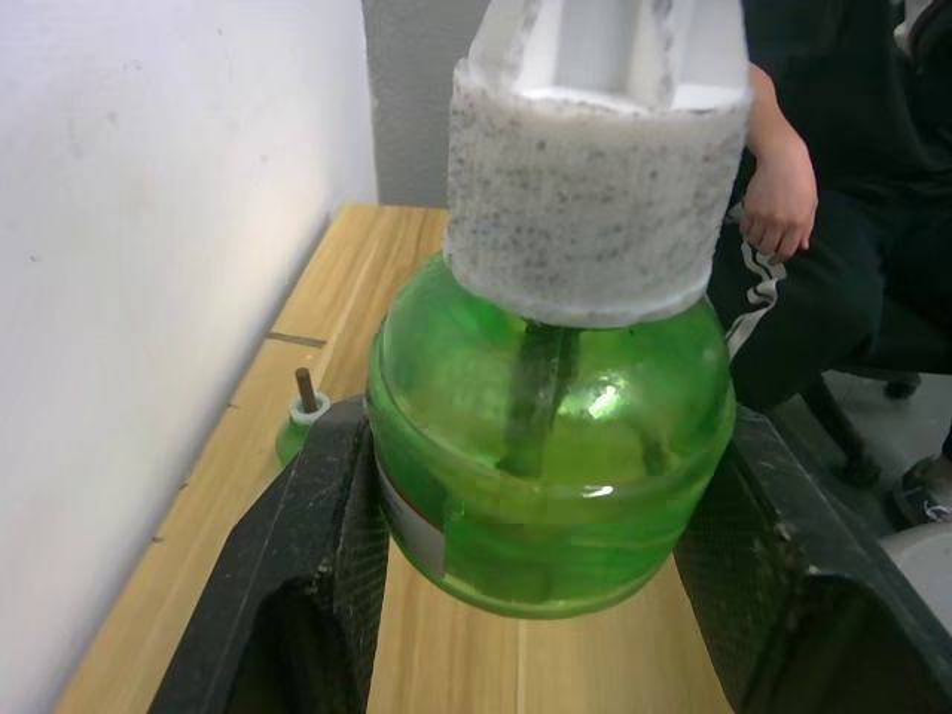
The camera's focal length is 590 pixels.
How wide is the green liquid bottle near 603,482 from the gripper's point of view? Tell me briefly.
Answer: Somewhere near 3.9 centimeters.
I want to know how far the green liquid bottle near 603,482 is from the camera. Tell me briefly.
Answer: 5.9 centimeters or so.
